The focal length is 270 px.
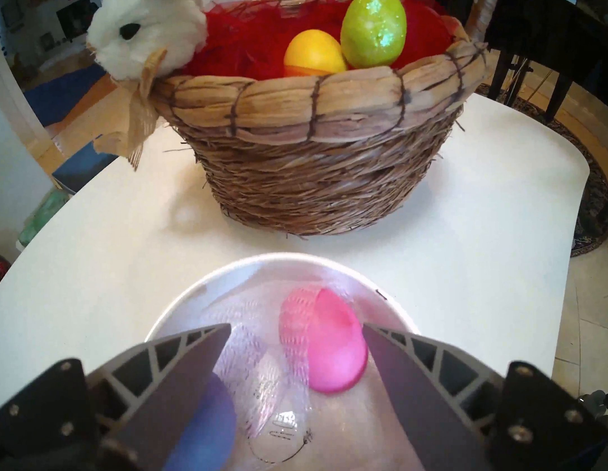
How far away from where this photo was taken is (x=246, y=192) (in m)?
0.180

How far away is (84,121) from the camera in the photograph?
2080 mm

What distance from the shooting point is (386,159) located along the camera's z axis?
0.153 meters

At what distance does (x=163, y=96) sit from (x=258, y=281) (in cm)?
10.7

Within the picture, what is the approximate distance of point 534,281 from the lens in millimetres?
185

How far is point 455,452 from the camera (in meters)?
0.055

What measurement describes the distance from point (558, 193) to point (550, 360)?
0.180m

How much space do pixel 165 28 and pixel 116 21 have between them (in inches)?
0.96

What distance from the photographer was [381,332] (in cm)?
10.6

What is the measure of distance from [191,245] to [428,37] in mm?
231

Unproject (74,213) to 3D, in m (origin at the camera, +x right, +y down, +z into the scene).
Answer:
(-0.237, -0.025, 0.249)

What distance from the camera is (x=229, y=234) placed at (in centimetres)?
22.4

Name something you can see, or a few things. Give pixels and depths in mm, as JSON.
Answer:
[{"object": "yellow egg", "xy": [312, 54], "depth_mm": 143}, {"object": "green glitter egg", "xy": [374, 28], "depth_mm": 127}, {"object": "purple egg", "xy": [206, 451], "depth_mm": 98}, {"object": "pink egg", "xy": [333, 359], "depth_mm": 121}]

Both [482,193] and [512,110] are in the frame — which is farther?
[512,110]

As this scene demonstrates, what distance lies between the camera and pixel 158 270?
20.5 cm

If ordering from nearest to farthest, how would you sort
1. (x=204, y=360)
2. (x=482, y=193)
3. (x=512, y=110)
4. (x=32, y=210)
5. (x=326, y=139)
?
(x=204, y=360) → (x=326, y=139) → (x=482, y=193) → (x=512, y=110) → (x=32, y=210)

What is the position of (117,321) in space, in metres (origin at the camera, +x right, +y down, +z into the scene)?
(-0.137, 0.062, 0.180)

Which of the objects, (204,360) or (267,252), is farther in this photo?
(267,252)
